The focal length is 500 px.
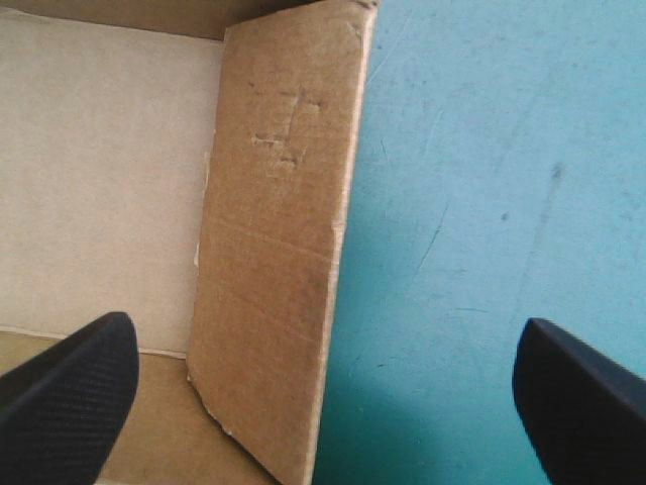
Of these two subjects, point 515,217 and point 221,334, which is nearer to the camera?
point 221,334

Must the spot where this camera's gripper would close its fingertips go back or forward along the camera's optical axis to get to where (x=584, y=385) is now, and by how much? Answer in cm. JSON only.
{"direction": "back", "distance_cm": 2.9}

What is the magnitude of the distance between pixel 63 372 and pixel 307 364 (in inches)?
3.87

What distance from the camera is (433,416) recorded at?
28.0cm

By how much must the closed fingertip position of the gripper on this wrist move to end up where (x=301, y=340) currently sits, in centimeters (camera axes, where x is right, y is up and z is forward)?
(-0.9, -1.2, 5.8)

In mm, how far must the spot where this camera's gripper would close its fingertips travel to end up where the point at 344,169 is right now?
69

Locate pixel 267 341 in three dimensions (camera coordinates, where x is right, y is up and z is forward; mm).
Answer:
(-21, -48, 197)

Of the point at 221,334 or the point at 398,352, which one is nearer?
the point at 221,334

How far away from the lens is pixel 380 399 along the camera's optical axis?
28.0 centimetres

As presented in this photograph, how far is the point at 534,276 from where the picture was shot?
276 mm

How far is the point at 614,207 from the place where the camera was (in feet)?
0.900

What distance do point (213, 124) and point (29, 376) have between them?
7.95 inches

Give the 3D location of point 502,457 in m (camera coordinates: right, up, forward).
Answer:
(0.101, -0.133, 0.280)

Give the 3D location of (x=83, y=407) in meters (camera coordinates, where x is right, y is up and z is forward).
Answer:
(-0.046, -0.037, 0.097)

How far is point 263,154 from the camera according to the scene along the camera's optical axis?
20.8cm

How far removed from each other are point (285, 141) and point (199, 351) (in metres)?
0.119

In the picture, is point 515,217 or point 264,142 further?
point 515,217

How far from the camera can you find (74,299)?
0.278 meters

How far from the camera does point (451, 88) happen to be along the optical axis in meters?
0.273

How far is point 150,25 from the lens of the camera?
265 millimetres

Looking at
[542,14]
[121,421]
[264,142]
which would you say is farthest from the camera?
[542,14]

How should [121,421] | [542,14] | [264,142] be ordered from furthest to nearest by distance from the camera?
[542,14], [264,142], [121,421]

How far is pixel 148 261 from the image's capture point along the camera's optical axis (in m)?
0.277

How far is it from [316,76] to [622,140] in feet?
0.616

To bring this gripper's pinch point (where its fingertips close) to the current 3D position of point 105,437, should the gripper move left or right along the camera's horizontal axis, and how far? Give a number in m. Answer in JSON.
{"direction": "left", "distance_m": 0.047}

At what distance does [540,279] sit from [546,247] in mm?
18

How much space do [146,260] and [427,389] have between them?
17.1 centimetres
